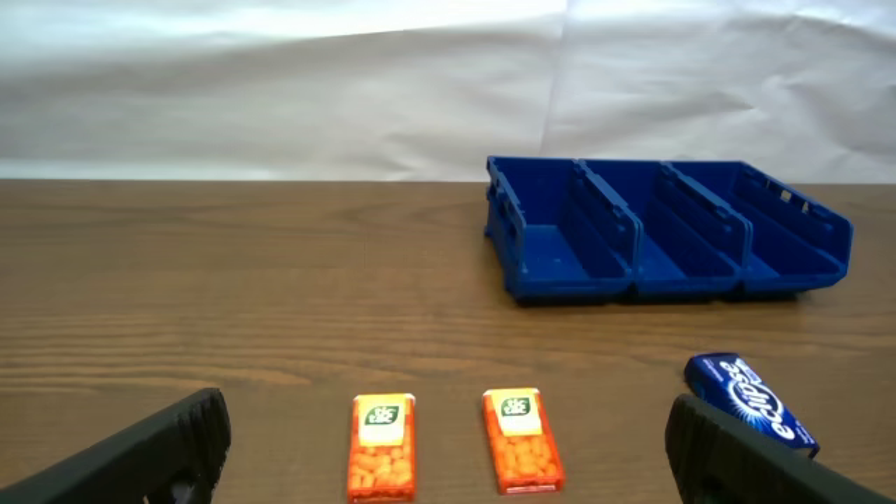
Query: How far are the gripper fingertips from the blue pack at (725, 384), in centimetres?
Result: The blue pack at (725, 384) lies roughly 28.1 centimetres from the fingertips.
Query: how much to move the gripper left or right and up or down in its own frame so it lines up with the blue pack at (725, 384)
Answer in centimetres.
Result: The in-plane displacement from the gripper axis to the blue pack at (725, 384) amounts to 17.9 centimetres to the right and 13.6 centimetres down.
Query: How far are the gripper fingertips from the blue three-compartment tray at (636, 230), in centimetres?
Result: The blue three-compartment tray at (636, 230) lies roughly 32.0 centimetres from the fingertips.
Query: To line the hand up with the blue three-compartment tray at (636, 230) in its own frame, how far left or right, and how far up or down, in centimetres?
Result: In the gripper's own frame, pointing the fingers straight at the blue three-compartment tray at (636, 230) calls for a shift of 14.3 centimetres to the right and 7.4 centimetres down.
